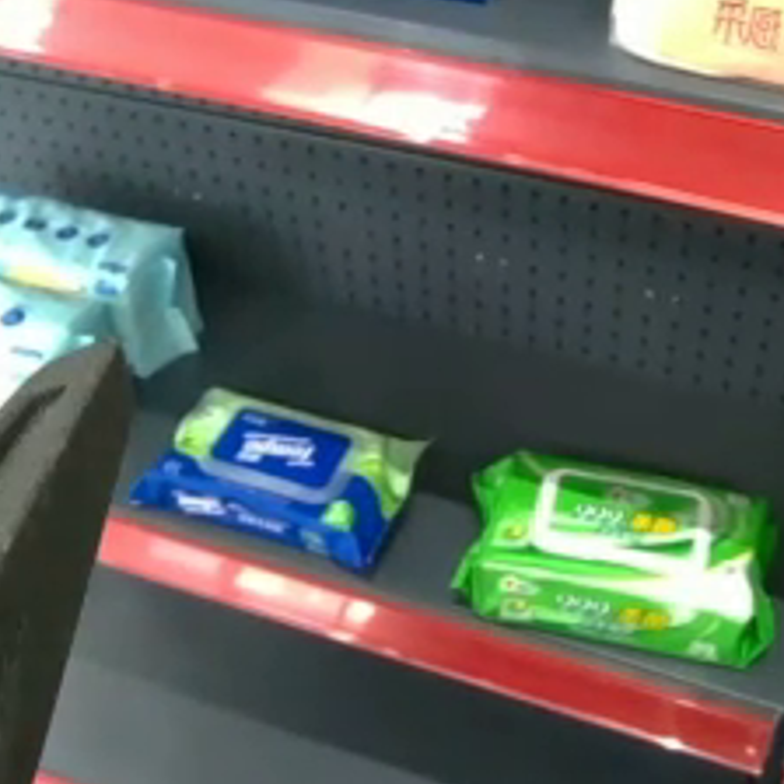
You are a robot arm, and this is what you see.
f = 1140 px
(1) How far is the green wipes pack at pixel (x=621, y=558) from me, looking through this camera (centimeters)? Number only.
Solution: 69.3
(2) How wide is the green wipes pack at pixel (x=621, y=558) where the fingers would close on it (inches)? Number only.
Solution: 4.2
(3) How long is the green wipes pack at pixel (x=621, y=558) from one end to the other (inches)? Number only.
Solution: 6.8
